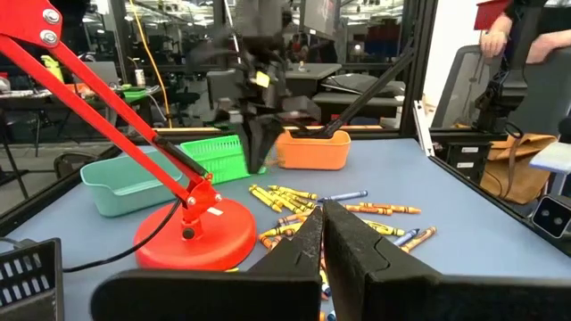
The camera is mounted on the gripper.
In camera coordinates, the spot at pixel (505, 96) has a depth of 27 in.
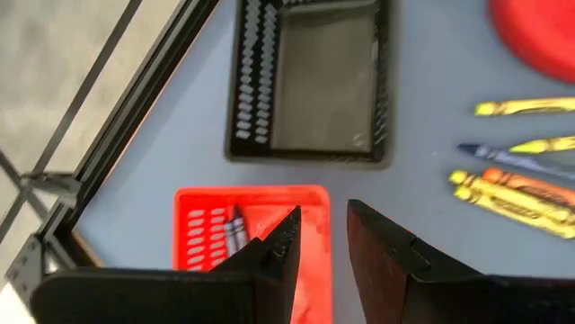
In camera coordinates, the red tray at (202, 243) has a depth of 9 in.
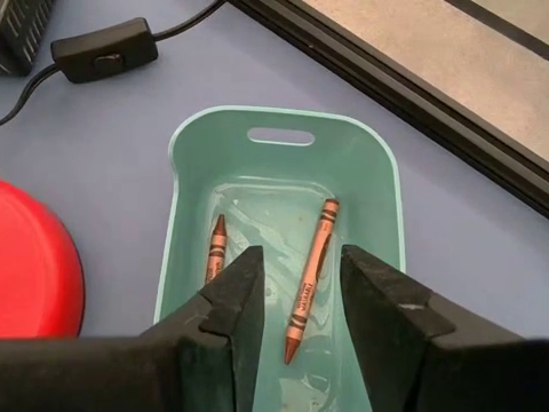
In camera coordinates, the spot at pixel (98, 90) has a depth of 9 in.
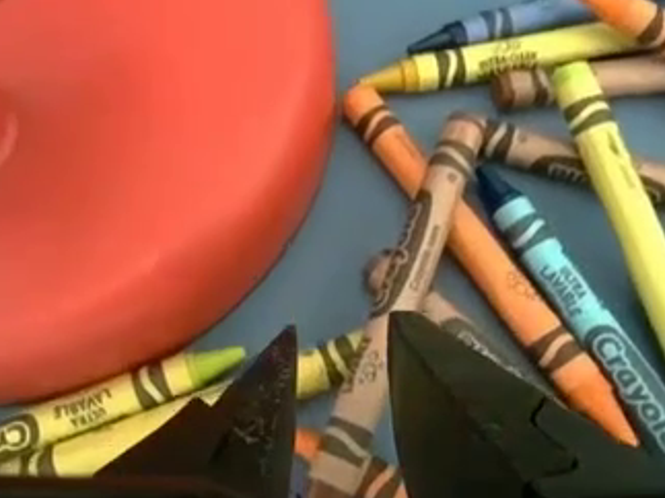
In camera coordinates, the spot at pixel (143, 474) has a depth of 2 in.
